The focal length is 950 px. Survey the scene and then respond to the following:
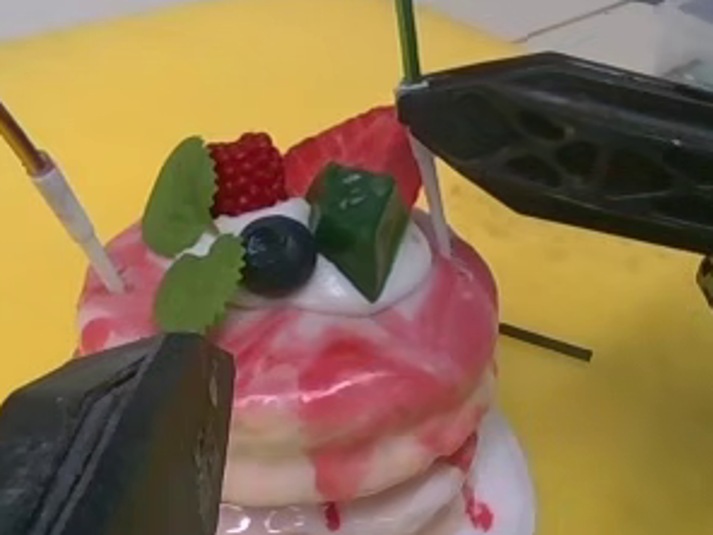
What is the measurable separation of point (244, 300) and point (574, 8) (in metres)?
0.512

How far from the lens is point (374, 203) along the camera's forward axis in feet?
0.550

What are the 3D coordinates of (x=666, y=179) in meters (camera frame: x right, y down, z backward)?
(0.057, -0.016, -0.170)

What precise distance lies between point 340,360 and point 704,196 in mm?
72

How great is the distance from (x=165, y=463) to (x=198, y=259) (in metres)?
0.097

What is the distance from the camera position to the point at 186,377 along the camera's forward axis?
0.086 metres

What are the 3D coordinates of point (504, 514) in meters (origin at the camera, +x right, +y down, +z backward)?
(0.032, 0.053, -0.200)

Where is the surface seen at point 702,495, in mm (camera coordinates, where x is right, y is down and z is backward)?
(86, 57, -229)

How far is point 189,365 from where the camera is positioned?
0.088 metres

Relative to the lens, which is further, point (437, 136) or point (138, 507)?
point (437, 136)

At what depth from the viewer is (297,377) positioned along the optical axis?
0.160 metres

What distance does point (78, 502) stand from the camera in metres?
0.065

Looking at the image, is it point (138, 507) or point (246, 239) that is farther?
point (246, 239)

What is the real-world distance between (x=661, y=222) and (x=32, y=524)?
5.46 inches

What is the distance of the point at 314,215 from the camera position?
0.174 meters

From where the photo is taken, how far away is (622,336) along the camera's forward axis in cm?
28.0

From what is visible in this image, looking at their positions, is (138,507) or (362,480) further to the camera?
(362,480)

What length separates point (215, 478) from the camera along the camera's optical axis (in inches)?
3.79

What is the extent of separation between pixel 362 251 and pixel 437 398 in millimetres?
29

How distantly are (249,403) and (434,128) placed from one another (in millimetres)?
65

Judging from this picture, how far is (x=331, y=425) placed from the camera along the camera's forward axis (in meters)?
0.160
